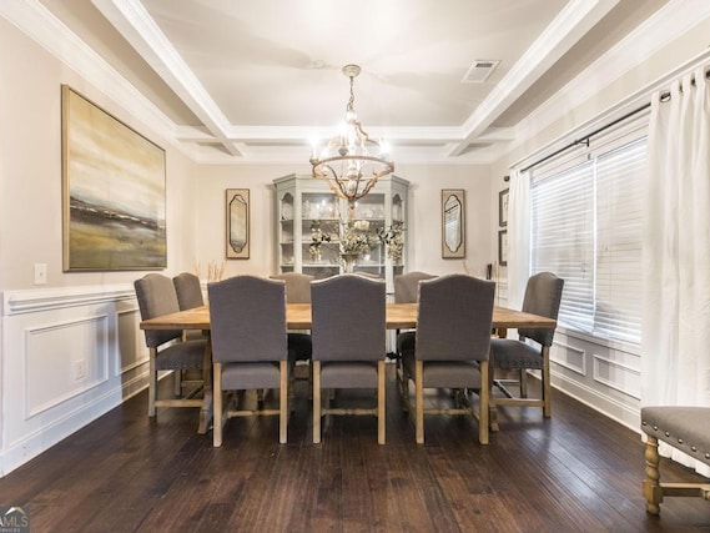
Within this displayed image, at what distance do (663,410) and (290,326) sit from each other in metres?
1.86

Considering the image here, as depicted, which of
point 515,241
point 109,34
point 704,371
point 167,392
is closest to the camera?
point 704,371

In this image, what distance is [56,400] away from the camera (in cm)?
224

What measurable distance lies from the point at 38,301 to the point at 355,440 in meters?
2.02

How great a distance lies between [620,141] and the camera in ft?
8.59

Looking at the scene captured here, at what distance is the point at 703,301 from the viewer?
1876 mm

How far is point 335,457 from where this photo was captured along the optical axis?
2077 millimetres

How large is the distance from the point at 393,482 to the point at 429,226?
3.39 m

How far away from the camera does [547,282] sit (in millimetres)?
2702

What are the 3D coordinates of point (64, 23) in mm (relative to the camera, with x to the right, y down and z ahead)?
(-1763, -1474, 2220)

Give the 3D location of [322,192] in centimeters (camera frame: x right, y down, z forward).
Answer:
(-39, -88, 444)

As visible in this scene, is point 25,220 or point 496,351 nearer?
point 25,220

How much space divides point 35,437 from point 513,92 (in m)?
3.98

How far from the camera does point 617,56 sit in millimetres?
2564

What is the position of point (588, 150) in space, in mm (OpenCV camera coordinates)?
(1835, -914, 2951)

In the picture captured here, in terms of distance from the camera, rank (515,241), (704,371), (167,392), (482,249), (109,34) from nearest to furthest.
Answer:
(704,371) < (109,34) < (167,392) < (515,241) < (482,249)

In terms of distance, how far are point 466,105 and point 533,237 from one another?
4.82ft

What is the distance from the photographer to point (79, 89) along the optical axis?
2.48m

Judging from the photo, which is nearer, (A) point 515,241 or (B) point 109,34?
(B) point 109,34

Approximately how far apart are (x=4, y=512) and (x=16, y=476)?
35 centimetres

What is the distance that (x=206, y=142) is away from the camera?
4.23 m

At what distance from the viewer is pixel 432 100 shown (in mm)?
3367

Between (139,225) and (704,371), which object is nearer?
(704,371)
